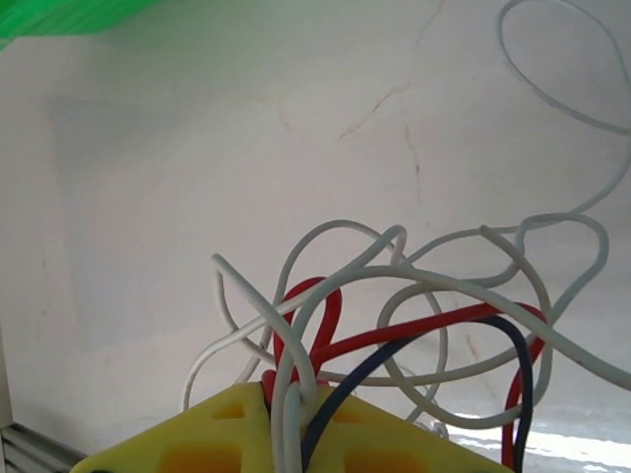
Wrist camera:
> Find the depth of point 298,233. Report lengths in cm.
Estimated at 27.0 cm.
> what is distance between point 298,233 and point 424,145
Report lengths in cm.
approx 8.4 cm
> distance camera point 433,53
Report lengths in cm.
That's 20.8 cm.
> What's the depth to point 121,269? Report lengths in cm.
Roughly 41.1 cm.
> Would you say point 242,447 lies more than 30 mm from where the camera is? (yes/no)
Yes.
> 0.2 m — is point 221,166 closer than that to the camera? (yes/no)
No.
